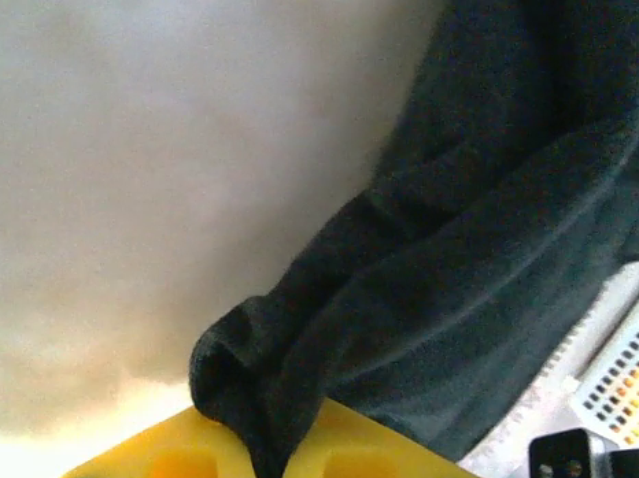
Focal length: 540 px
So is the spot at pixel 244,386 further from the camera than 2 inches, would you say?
Yes
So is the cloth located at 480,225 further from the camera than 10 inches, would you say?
No
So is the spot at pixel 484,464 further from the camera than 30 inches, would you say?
No
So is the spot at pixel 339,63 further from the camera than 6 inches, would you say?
No
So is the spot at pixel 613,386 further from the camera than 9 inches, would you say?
Yes
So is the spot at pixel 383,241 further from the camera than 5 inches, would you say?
No
